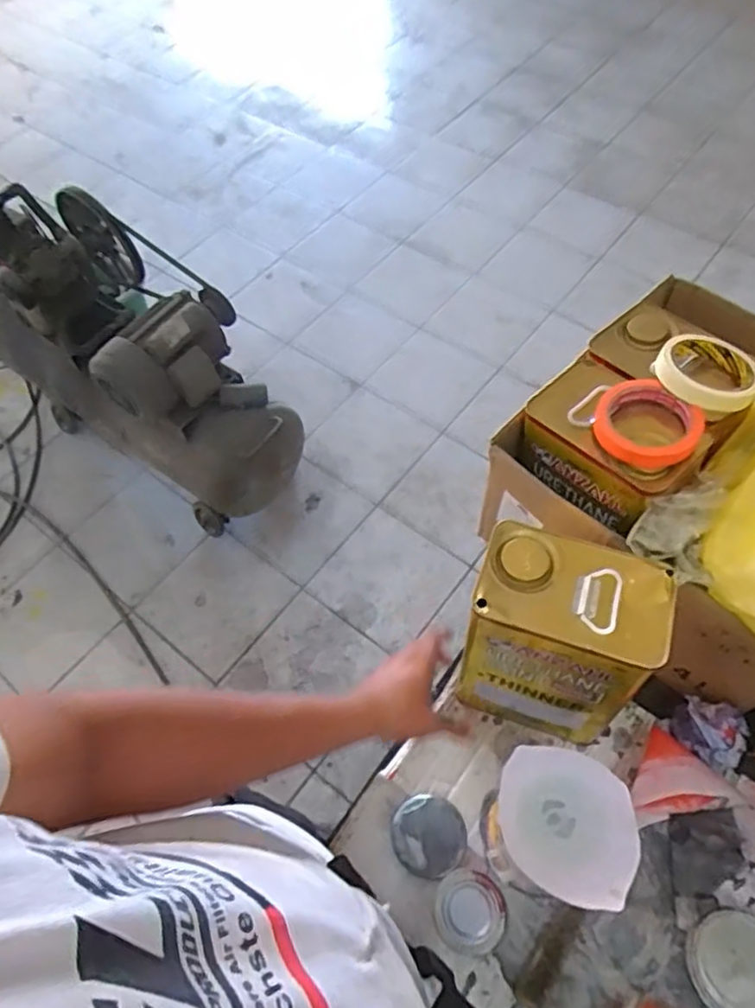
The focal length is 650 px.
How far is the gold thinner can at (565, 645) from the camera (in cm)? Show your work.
Opposite edges: (470, 607), (666, 664)
Actual span ≈ 20.7 cm
Span in the image = √((666 − 470)² + (664 − 607)²) = 204 px
Depth = focal length × actual span ÷ span in the image = 650 × 20.7 ÷ 204 = 66.0 cm
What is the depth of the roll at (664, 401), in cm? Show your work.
Opposite edges: (601, 395), (690, 455)
Actual span ≈ 10.7 cm
Span in the image = √((690 − 601)² + (455 − 395)²) = 107 px
Depth = focal length × actual span ÷ span in the image = 650 × 10.7 ÷ 107 = 65.0 cm
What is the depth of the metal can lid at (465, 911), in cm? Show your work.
Opposite edges: (471, 869), (471, 956)
Actual span ≈ 7.9 cm
Span in the image = 956 − 869 = 87 px
Depth = focal length × actual span ÷ span in the image = 650 × 7.9 ÷ 87 = 59.0 cm
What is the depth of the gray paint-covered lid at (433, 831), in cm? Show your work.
Opposite edges: (428, 794), (428, 880)
Actual span ≈ 9.2 cm
Span in the image = 880 − 794 = 86 px
Depth = focal length × actual span ÷ span in the image = 650 × 9.2 ÷ 86 = 69.5 cm
